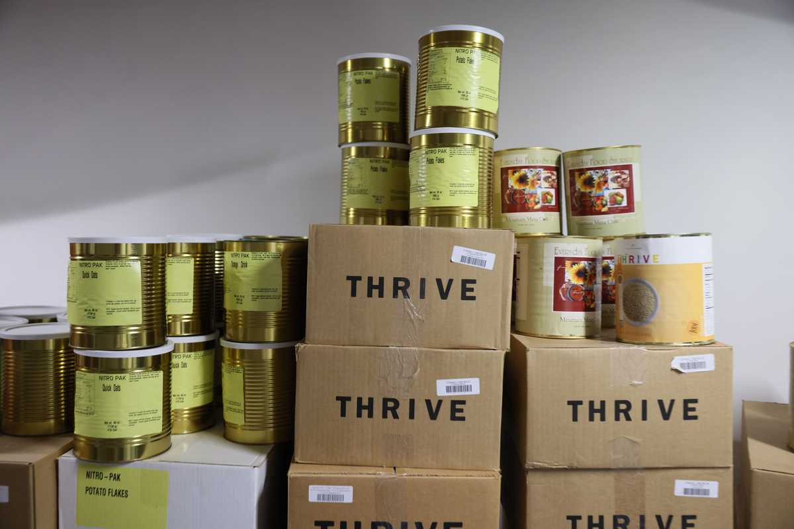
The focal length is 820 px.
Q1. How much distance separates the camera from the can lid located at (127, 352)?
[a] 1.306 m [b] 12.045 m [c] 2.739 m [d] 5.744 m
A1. [a]

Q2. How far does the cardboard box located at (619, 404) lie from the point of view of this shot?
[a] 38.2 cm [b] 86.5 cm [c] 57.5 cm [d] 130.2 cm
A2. [d]

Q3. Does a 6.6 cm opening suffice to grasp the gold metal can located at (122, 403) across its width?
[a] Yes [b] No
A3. [b]

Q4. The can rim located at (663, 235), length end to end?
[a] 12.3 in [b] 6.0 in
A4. [b]

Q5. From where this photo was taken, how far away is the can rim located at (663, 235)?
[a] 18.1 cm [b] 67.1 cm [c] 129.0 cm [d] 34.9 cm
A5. [c]

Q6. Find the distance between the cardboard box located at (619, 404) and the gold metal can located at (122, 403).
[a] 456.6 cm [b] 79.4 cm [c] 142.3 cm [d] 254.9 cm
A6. [b]

